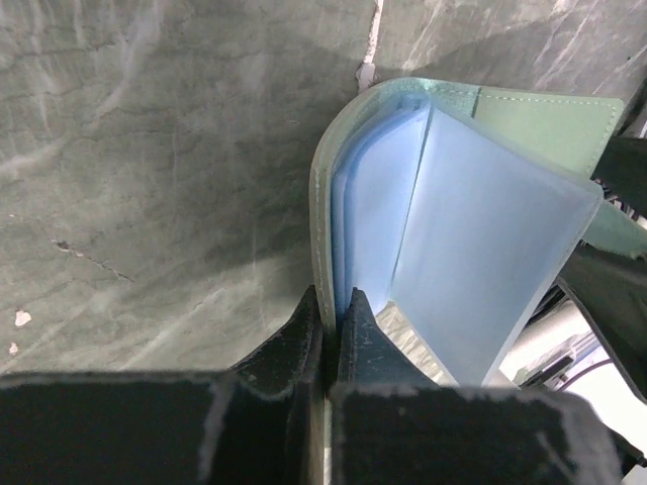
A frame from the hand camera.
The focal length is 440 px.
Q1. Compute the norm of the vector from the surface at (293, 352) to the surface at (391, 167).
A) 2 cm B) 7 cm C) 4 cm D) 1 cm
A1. B

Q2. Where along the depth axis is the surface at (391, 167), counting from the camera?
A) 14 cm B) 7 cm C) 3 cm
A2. A

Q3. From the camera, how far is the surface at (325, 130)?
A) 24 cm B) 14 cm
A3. B

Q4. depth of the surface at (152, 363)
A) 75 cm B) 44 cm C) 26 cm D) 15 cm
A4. D

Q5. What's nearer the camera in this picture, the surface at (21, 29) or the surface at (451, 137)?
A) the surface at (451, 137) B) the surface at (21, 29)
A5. B

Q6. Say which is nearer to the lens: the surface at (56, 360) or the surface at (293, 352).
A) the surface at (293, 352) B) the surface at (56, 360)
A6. A

